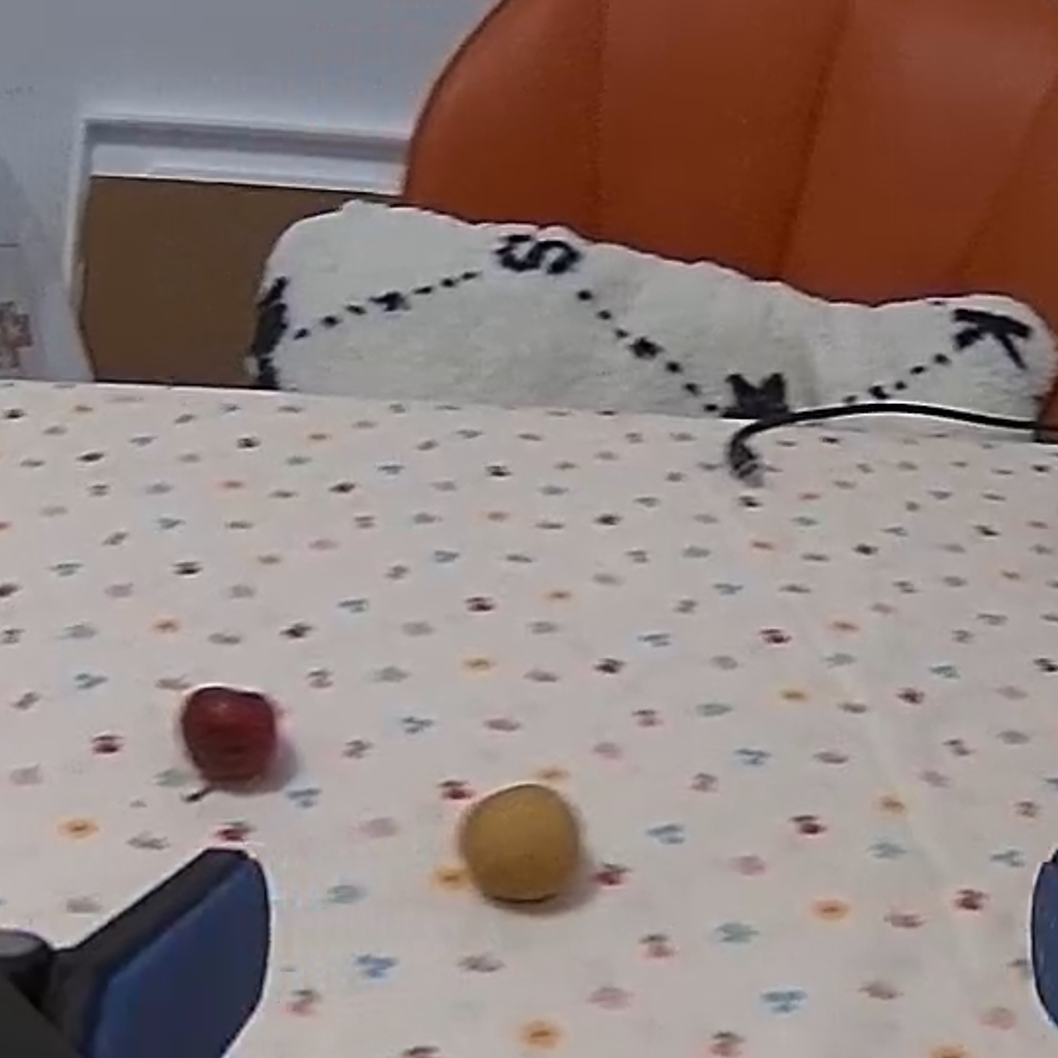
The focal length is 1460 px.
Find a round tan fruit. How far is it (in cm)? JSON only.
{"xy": [522, 839], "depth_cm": 31.1}
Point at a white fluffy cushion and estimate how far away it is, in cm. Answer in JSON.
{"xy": [655, 326], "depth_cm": 83.5}
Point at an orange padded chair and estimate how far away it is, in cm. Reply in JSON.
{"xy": [792, 140], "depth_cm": 92.5}
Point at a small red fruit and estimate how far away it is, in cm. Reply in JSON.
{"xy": [228, 731], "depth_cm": 32.9}
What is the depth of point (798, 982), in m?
0.31
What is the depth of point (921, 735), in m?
0.40
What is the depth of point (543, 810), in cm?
31.5
